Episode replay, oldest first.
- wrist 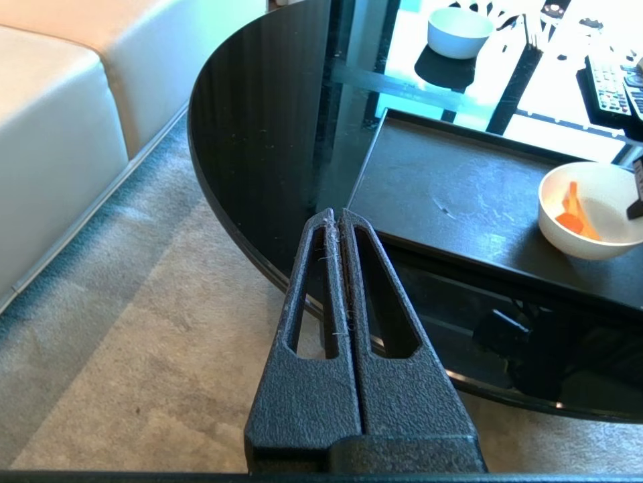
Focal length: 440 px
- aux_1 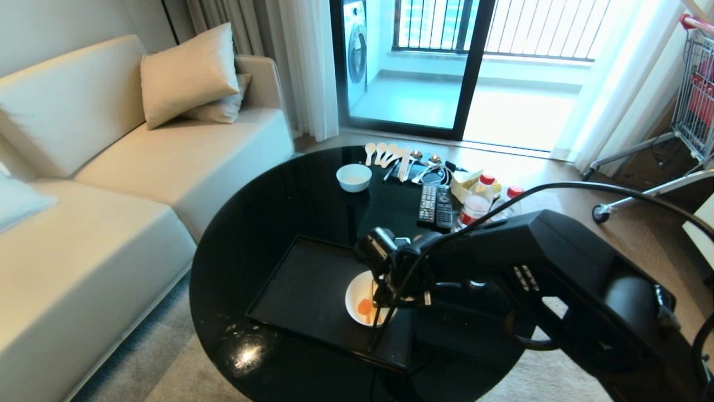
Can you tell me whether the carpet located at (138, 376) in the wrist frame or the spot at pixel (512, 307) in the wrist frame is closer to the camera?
the spot at pixel (512, 307) in the wrist frame

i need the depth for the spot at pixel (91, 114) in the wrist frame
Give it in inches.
roughly 31.6 inches

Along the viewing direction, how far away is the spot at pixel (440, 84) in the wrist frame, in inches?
roughly 29.3 inches

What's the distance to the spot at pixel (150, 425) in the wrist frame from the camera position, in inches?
roughly 29.3 inches

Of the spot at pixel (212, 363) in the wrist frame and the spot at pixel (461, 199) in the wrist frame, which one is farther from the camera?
the spot at pixel (212, 363) in the wrist frame

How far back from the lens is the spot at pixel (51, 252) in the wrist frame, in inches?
roughly 31.5 inches

